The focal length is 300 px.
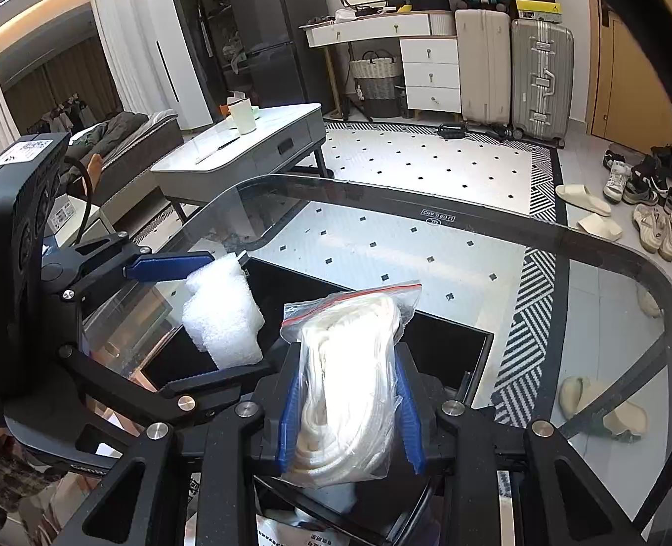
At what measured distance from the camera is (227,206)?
0.473 metres

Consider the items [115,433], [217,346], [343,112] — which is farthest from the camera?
[343,112]

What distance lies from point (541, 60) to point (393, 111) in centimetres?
102.9

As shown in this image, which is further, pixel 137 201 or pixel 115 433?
pixel 137 201

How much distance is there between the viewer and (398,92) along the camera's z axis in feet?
5.446

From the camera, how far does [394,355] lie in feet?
0.350

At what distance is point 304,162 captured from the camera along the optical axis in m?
1.446

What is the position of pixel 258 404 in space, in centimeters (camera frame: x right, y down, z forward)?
(-2.3, 3.8, 8.0)

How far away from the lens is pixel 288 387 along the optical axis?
90mm

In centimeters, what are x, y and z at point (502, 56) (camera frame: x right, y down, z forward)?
(84.3, -113.5, 109.0)

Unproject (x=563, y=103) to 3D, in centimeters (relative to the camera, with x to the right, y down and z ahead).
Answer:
(117.0, -89.6, 105.5)

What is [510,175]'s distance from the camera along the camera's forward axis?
1113 mm

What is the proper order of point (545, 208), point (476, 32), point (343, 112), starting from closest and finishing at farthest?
1. point (545, 208)
2. point (476, 32)
3. point (343, 112)

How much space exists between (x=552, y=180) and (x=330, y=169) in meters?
1.026

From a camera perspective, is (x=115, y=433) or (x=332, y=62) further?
(x=332, y=62)

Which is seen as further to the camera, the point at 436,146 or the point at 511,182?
the point at 436,146

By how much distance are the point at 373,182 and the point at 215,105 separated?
2.165 meters

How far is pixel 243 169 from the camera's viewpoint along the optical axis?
0.887m

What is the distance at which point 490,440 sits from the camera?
6.0cm

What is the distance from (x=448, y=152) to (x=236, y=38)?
1.957 meters

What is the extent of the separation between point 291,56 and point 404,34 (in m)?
0.805

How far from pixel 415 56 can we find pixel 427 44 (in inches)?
4.38

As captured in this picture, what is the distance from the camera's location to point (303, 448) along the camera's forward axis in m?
0.089
